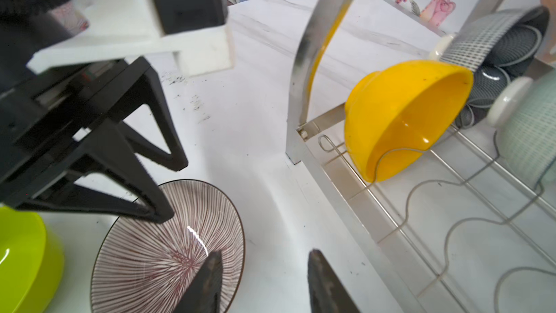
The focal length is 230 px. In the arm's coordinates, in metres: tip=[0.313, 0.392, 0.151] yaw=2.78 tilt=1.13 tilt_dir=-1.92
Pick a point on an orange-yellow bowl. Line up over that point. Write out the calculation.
Orange-yellow bowl: at (403, 105)
Going straight down, the gripper lands at: (266, 293)
Offset right in the picture: about 0.098 m
Offset up in the picture: about 0.089 m
Picture right, in the arm's axes = (cos(yaw), sin(yaw)) = (cos(2.78), sin(2.78)) = (-0.935, 0.354)
Picture up, in the arm's axes = (-sin(yaw), cos(yaw)) = (-0.354, -0.935)
Move = offset right * picture right + offset up * picture up = 0.098 * (-0.935, 0.354) + 0.089 * (-0.354, -0.935) = (-0.123, -0.049) m
New position = tip + move = (0.313, 0.392) + (-0.123, -0.049) = (0.190, 0.343) m
Length of the move = sqrt((-0.123)^2 + (-0.049)^2) = 0.132 m
Lined up before moving (within 0.02 m)? 0.132 >= 0.02, so no
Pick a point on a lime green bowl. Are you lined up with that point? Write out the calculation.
Lime green bowl: at (4, 257)
Going straight down, the gripper lands at: (266, 293)
Offset right in the picture: about -0.259 m
Offset up in the picture: about 0.031 m
Picture right, in the arm's axes = (cos(yaw), sin(yaw)) = (cos(2.78), sin(2.78)) = (-0.935, 0.354)
Picture up, in the arm's axes = (-sin(yaw), cos(yaw)) = (-0.354, -0.935)
Move = offset right * picture right + offset up * picture up = -0.259 * (-0.935, 0.354) + 0.031 * (-0.354, -0.935) = (0.231, -0.121) m
New position = tip + move = (0.313, 0.392) + (0.231, -0.121) = (0.544, 0.271) m
Length of the move = sqrt(0.231^2 + (-0.121)^2) = 0.261 m
Lined up (within 0.02 m)? 0.261 >= 0.02, so no
